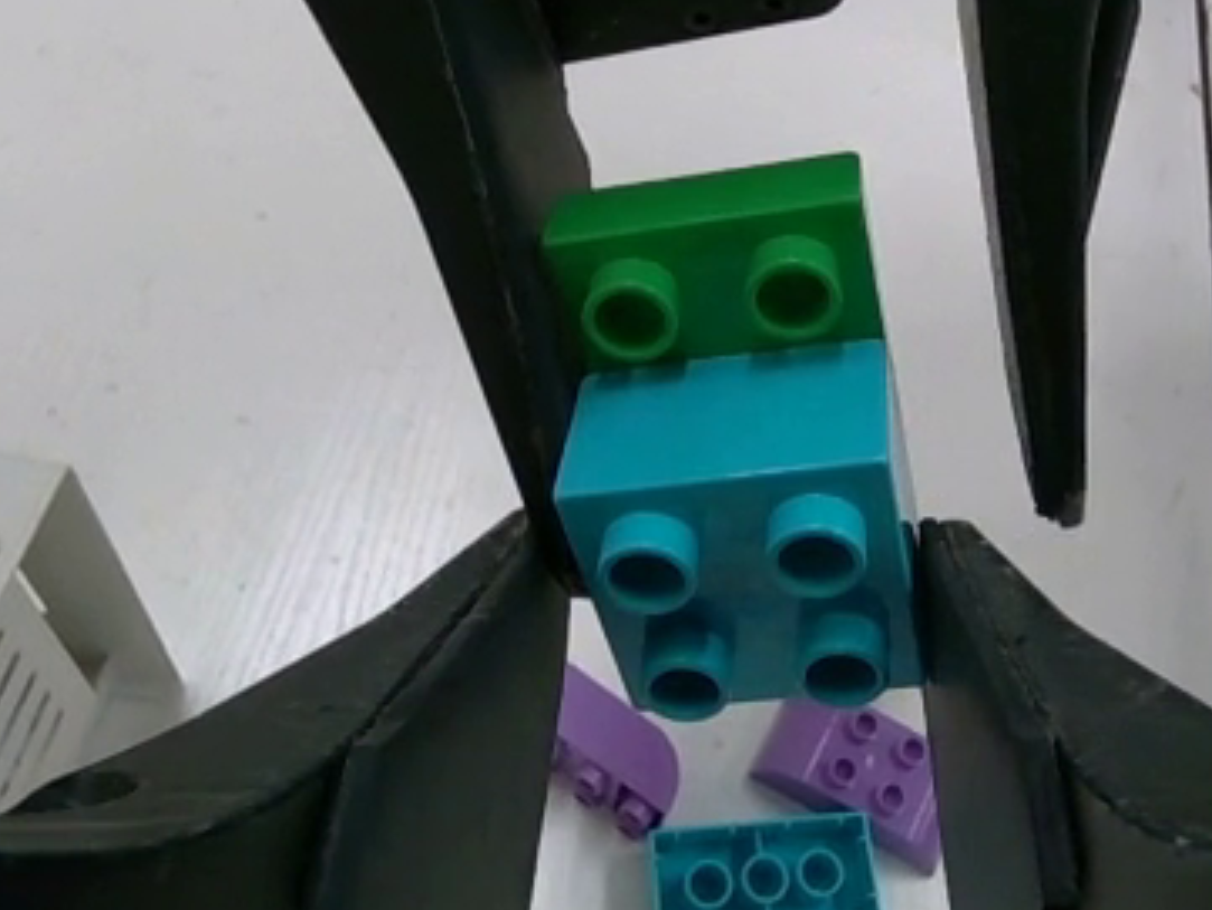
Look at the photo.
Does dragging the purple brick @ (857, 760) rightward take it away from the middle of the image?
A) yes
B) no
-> A)
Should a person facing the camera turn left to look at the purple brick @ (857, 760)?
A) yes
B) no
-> A)
